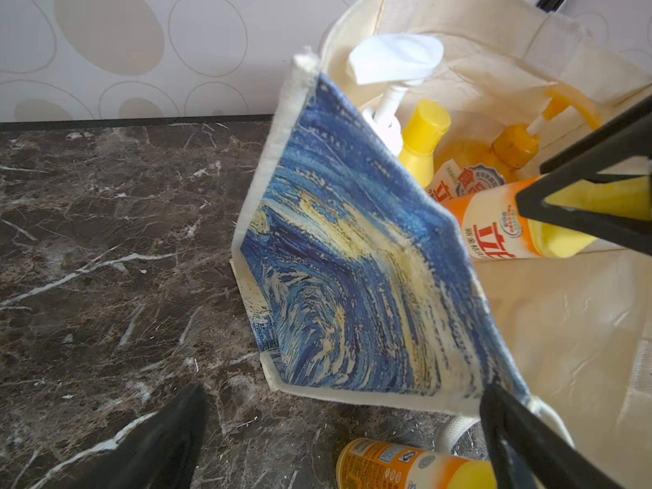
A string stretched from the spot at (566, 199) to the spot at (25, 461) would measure 44 centimetres.
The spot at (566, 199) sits 15 centimetres from the camera.
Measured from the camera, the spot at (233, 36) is 41 centimetres away.
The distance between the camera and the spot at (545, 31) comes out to 19 centimetres.
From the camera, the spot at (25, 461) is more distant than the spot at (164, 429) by 16 centimetres.
